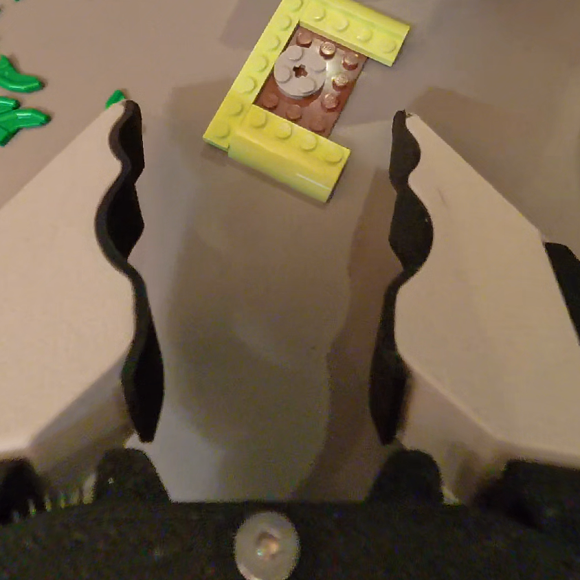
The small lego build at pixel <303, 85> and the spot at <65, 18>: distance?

~7.9 cm

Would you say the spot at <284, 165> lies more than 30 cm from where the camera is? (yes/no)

no

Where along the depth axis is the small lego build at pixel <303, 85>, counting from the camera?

~15.4 cm

